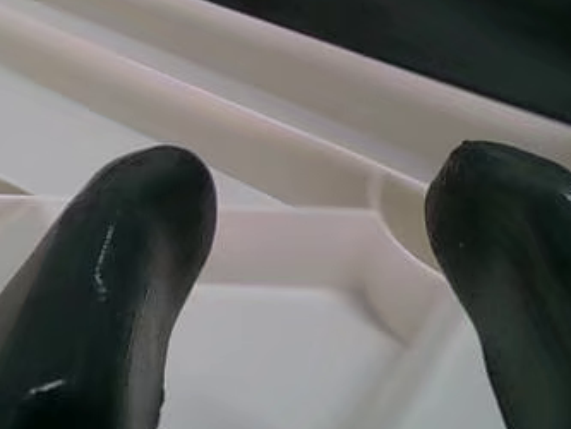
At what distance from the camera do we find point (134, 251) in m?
0.069

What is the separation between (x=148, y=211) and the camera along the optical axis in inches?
3.03

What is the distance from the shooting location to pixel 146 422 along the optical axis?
7.2 centimetres

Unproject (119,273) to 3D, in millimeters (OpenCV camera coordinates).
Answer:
(-16, 5, 66)

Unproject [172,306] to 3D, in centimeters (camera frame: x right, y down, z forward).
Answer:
(-1.4, 1.1, 8.6)

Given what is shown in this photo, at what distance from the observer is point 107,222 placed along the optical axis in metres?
0.071

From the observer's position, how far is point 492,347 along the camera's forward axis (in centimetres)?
8.3

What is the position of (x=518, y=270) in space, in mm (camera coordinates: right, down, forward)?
(24, 6, 75)

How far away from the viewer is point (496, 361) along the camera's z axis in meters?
0.083

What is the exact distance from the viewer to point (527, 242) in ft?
0.240

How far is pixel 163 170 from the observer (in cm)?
8.9

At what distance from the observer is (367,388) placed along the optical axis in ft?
0.511

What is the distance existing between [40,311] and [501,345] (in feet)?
0.162
